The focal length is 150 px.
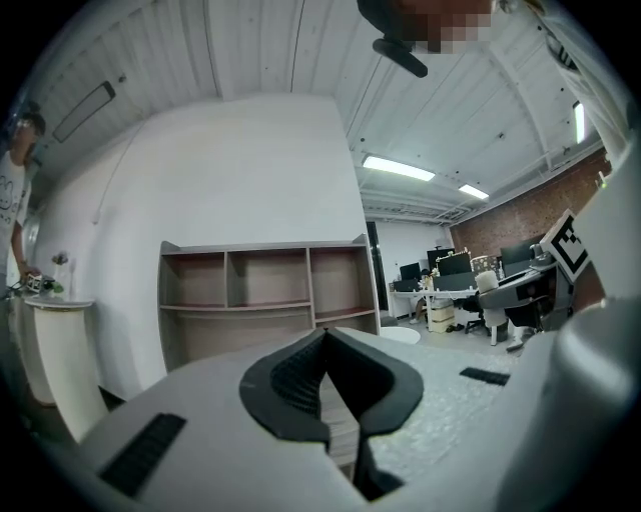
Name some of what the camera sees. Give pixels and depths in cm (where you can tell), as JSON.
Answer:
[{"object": "round white table", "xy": [400, 335], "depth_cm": 102.9}, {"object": "ceiling", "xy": [280, 49]}, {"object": "shelves", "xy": [265, 291], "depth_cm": 63.3}]

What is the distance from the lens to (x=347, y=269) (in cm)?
72.8

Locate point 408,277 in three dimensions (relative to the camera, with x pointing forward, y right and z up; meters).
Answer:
(3.157, 1.964, -0.550)

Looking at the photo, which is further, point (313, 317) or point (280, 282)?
point (280, 282)

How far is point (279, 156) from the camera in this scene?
80.6 centimetres

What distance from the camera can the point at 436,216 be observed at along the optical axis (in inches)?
164.56

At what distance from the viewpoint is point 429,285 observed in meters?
2.557

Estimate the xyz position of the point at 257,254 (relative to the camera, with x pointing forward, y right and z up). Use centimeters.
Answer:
(60.6, -26.9, -0.4)

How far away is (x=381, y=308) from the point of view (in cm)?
361.6

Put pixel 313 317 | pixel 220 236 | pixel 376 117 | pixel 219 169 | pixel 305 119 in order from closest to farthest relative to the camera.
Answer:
pixel 313 317 < pixel 220 236 < pixel 219 169 < pixel 305 119 < pixel 376 117

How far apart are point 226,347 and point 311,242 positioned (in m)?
0.621

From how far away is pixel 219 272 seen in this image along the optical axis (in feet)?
1.981

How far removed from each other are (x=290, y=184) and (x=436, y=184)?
3.477 metres

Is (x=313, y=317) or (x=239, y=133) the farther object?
(x=239, y=133)

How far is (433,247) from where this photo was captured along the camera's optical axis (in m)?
4.386

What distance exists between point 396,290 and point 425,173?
104.84 inches

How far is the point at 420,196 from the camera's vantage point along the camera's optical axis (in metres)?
3.146

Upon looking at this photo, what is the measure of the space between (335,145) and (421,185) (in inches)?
112.36
